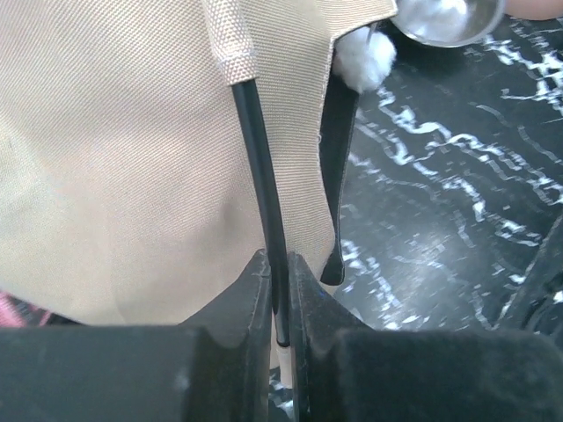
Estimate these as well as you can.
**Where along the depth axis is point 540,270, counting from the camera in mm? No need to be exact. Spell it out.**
Four hundred one millimetres

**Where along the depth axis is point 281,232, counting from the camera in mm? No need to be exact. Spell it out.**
One hundred twenty-three millimetres

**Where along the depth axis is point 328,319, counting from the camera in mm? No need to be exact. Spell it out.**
Eighty-one millimetres

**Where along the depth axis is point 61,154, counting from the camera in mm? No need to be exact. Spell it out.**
One hundred forty-six millimetres

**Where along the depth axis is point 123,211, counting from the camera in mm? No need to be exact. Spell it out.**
One hundred fifty-four millimetres

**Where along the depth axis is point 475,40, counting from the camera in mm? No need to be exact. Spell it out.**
Four hundred twenty-one millimetres

